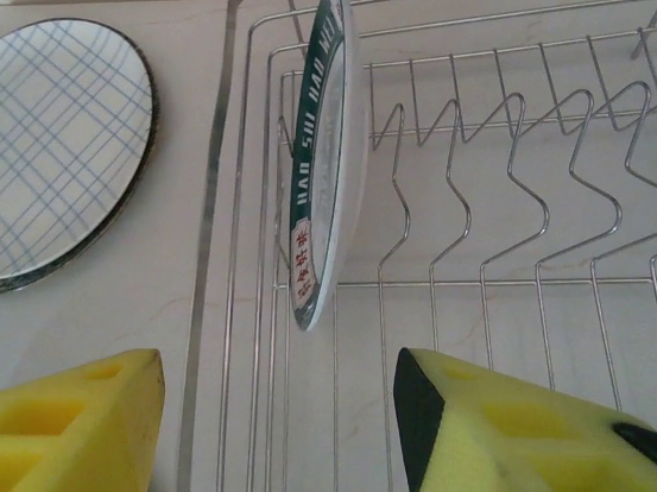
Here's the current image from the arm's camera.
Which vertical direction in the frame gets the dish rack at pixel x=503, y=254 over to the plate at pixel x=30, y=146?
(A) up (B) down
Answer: A
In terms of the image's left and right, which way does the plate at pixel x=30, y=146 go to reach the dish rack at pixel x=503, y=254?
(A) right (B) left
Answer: A
